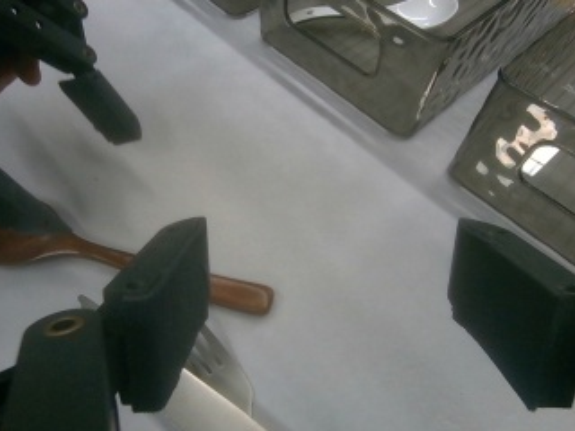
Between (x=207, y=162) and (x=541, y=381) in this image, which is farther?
(x=207, y=162)

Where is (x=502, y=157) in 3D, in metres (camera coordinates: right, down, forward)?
(0.116, -0.032, 0.208)

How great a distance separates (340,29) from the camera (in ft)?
0.82

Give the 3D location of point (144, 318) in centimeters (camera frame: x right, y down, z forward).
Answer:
(-2.4, 1.8, 6.7)

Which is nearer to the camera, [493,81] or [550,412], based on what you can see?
[550,412]

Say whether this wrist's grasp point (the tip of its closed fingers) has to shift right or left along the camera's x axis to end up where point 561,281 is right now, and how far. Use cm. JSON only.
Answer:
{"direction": "right", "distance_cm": 3.9}

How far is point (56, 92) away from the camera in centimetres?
27.7

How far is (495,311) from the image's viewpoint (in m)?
0.08

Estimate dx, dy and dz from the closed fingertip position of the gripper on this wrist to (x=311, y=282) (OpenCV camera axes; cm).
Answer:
(0.2, 2.7, 9.7)

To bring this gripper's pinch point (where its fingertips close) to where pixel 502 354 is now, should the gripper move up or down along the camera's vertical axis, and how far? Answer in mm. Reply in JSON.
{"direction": "down", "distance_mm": 21}

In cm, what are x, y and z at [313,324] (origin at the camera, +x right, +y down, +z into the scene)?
(1.3, 5.5, 19.8)

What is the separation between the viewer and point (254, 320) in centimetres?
19.8

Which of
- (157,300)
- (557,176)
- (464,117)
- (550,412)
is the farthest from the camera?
(464,117)

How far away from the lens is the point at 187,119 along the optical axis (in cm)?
26.8

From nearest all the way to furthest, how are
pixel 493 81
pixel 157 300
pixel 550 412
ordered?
pixel 157 300 → pixel 550 412 → pixel 493 81

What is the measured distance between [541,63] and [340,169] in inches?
5.95

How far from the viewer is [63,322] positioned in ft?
0.22

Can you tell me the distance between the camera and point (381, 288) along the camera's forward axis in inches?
8.22

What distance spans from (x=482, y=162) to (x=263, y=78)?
0.16 m

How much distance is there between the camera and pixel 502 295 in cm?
8.0

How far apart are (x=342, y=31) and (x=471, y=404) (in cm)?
22.5

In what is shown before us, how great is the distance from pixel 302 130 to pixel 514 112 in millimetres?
128

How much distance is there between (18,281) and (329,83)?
0.747ft

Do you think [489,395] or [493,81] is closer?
[489,395]

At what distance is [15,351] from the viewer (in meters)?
0.19

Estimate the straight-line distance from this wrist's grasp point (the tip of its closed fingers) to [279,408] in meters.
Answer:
0.10
